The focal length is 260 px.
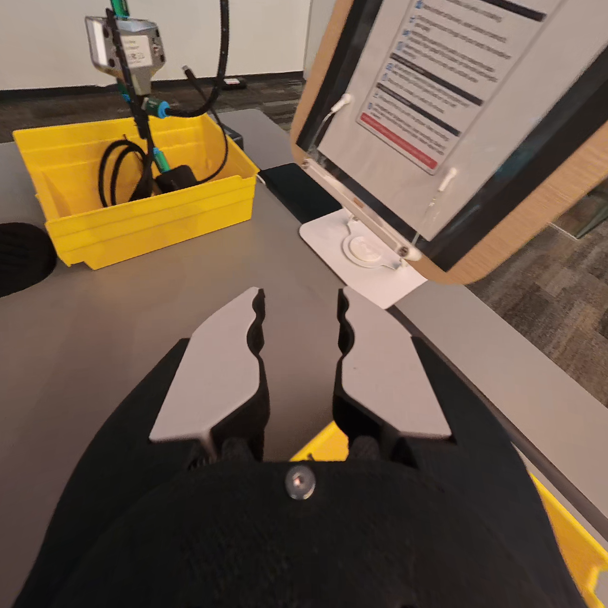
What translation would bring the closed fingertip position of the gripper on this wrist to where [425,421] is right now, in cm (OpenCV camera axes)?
(3.2, 3.7, -8.0)

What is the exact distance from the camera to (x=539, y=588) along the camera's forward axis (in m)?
0.039

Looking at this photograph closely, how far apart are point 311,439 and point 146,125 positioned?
1.455 feet

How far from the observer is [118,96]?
82.32 inches

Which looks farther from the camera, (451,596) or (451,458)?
(451,458)

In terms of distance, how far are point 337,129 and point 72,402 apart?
1.508ft

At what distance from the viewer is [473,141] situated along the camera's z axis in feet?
0.809

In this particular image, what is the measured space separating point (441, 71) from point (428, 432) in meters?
0.336

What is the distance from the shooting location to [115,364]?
316 mm

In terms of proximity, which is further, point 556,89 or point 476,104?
point 476,104

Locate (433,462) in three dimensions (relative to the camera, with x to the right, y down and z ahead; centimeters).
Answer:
(2.9, 3.5, 5.7)

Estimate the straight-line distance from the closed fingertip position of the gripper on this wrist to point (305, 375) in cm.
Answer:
22.6

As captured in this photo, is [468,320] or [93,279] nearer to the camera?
[93,279]

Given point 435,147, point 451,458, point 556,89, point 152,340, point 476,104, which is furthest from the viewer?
point 152,340

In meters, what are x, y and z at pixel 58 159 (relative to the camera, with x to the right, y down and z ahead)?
(-0.394, -0.231, 0.408)

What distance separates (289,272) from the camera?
43.5cm

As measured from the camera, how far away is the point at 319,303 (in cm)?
41.2

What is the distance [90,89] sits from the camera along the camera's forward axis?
6.669 ft

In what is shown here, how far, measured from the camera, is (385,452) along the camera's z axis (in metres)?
0.066

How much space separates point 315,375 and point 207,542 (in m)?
0.312

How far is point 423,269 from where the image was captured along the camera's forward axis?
0.306m

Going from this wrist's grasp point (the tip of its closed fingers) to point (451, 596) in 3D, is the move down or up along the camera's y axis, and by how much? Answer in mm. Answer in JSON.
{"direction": "down", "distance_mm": 50}

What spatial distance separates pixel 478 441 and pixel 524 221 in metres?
0.264

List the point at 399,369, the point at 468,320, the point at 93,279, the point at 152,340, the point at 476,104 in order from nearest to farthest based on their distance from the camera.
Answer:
the point at 399,369
the point at 476,104
the point at 152,340
the point at 93,279
the point at 468,320

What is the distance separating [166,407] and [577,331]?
6.912 ft

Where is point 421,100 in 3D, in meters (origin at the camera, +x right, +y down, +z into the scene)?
(0.124, -0.213, 0.267)

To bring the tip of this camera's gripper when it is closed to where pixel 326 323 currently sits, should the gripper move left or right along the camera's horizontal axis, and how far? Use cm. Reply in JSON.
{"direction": "right", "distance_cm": 3.6}
